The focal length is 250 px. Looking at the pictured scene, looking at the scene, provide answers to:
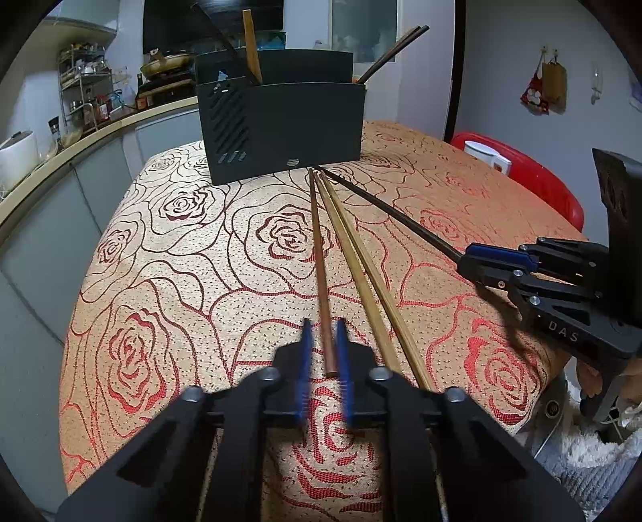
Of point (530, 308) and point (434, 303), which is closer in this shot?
point (530, 308)

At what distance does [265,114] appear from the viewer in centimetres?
23.7

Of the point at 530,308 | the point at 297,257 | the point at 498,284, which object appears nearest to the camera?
the point at 530,308

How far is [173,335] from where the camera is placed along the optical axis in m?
0.124

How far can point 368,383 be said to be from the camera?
0.074m

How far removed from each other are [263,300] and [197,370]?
58 mm

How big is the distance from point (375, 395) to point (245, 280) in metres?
0.115

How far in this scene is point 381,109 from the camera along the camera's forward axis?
0.947 m

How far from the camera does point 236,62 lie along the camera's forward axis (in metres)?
0.181

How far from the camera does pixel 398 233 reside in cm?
19.9

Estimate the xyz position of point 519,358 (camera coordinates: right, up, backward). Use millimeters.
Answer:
(124, -57, -109)

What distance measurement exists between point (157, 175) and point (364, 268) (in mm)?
364

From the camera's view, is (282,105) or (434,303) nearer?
(434,303)

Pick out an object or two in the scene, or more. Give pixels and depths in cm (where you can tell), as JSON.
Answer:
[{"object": "reddish-brown chopstick", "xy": [319, 249], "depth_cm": 18.2}, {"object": "black utensil holder", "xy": [289, 129], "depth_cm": 26.2}, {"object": "black chopstick", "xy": [408, 222], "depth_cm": 20.8}, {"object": "red stool", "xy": [534, 181]}, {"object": "white mug", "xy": [488, 155], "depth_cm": 60.2}, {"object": "rose-patterned tablecloth", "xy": [181, 281], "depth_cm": 15.5}]

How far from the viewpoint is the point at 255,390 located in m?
0.069

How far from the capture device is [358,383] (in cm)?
7.5

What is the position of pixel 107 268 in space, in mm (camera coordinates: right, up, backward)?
(-195, -1, -164)

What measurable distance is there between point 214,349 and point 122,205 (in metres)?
0.281
